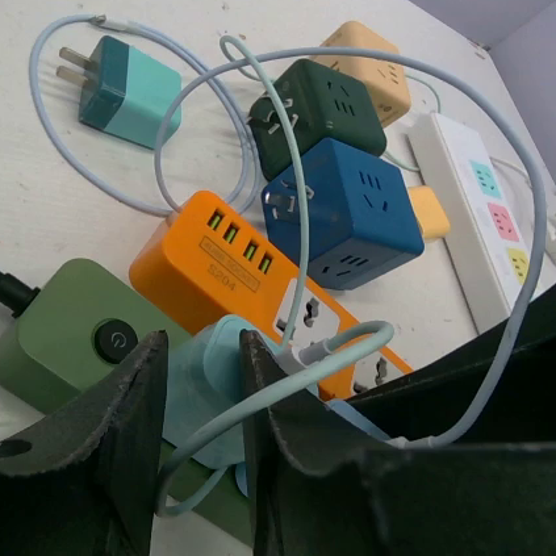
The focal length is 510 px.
If a zoomed-in crop is centered on the dark green cube at pixel column 331, row 103 and I want it on the teal charger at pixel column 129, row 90 instead, which way do I slide the crop, left or right?
=> Left
With +z pointing forward from the camera, does the green power strip have the lesser z coordinate compared with the dark green cube at pixel column 331, row 103?
=> Yes
Tap the dark green cube at pixel column 331, row 103 on its right side, camera view. Does the dark green cube at pixel column 331, row 103 end up closer or farther, relative to the teal charger?
=> Closer
In a Cartesian frame with y pointing up over the image, would subtracting the y of the dark green cube at pixel column 331, row 103 from the y of the green power strip give a negative or positive number?
=> Negative
